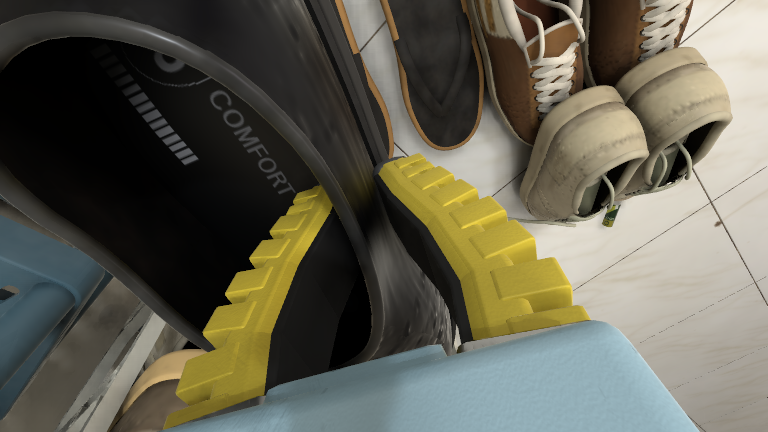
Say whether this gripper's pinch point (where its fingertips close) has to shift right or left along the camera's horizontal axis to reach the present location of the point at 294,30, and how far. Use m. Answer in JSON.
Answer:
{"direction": "left", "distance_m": 0.018}

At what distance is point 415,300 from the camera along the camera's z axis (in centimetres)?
15.7

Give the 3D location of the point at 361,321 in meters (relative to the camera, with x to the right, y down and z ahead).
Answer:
(-0.015, 0.069, 0.232)

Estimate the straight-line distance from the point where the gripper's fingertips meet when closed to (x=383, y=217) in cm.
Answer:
0.7

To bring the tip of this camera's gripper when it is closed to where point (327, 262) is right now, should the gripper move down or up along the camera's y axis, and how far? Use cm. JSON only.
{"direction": "down", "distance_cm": 1.9}

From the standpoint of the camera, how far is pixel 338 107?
109mm

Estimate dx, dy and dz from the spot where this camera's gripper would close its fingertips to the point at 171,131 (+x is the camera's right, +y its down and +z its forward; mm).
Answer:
(-77, -28, -3)

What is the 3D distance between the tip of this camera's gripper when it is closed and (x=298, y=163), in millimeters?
39

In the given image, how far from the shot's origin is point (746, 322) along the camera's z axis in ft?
2.732

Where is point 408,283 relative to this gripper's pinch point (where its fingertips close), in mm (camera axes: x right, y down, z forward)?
(16, 34, 14)

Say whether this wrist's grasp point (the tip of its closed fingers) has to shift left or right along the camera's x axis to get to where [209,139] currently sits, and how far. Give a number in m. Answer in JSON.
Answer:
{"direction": "left", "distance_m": 0.064}

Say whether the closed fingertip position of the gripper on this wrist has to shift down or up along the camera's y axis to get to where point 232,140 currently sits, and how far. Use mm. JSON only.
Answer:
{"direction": "up", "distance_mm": 26}

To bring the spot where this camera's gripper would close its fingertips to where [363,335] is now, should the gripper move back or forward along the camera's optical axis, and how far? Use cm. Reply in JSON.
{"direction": "forward", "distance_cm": 9.8}

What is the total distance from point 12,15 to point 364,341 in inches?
8.72

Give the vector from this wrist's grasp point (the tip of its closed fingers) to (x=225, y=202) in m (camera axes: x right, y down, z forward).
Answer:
(-0.067, -0.002, 0.022)

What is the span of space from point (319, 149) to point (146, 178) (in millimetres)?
94

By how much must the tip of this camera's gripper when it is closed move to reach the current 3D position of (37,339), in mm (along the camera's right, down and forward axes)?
(-212, 82, 82)

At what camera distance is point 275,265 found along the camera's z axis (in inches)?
3.94

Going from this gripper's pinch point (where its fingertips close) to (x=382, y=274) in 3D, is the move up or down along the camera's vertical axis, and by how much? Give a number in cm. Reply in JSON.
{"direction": "down", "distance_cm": 2.5}

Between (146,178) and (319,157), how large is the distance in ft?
0.309
